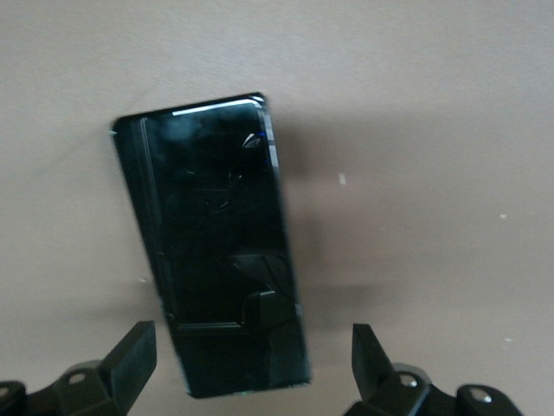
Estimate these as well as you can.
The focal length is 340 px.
**Question:** Give the pixel coordinates of a phone. Don't guess: give None if it isn't shown.
**Answer:** (x=216, y=251)

**Question:** Estimate the camera's range to the spot at (x=140, y=57). Give it in inches. A rough figure will do. Write numbers in words.
**Answer:** six inches

